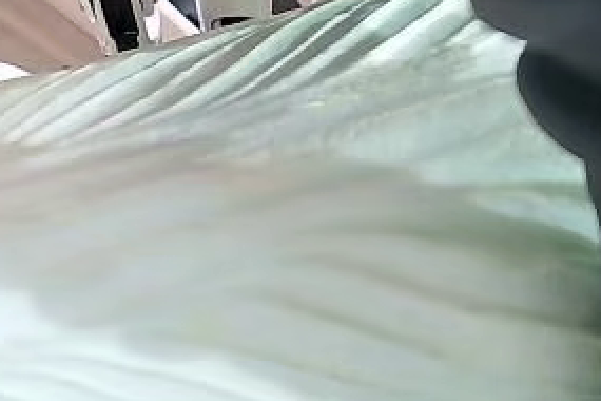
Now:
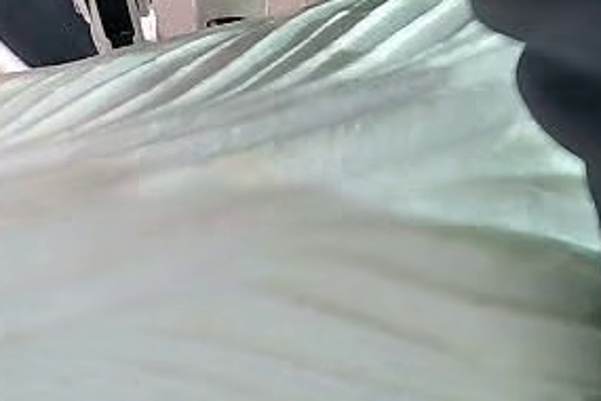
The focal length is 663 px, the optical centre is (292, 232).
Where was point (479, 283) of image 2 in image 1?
moved
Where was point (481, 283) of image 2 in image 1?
moved
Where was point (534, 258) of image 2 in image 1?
moved
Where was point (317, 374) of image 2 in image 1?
moved
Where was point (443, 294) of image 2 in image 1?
moved
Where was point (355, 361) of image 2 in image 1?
moved
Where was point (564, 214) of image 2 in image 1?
moved
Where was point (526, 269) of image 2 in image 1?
moved
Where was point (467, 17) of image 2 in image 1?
on the gripper
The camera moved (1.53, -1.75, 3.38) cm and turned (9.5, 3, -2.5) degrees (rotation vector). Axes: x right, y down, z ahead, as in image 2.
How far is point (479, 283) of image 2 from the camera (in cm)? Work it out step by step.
Same point in image 1: it moved, so can't triangulate
Depth ≈ 8.2 cm
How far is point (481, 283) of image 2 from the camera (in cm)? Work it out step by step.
Same point in image 1: it moved, so can't triangulate
Depth ≈ 8.2 cm
